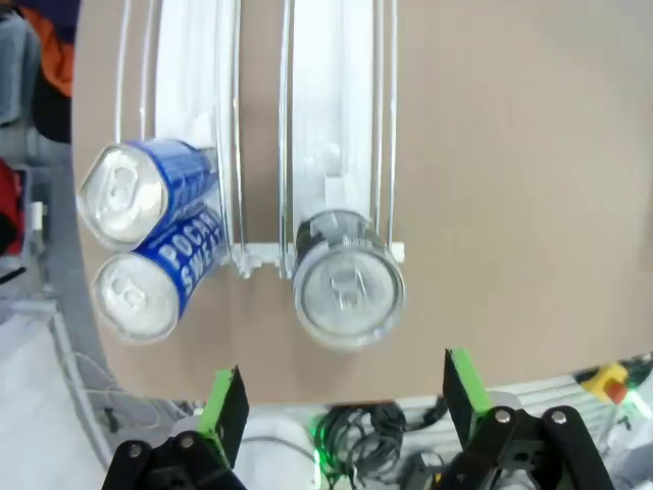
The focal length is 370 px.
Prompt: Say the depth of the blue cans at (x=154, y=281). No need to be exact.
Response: 7 inches

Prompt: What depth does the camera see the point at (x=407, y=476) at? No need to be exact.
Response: 23 inches

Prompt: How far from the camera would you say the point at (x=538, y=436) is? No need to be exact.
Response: 3 inches

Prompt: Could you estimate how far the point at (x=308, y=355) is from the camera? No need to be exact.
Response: 14 inches

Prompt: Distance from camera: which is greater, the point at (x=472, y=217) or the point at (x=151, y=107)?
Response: the point at (x=472, y=217)

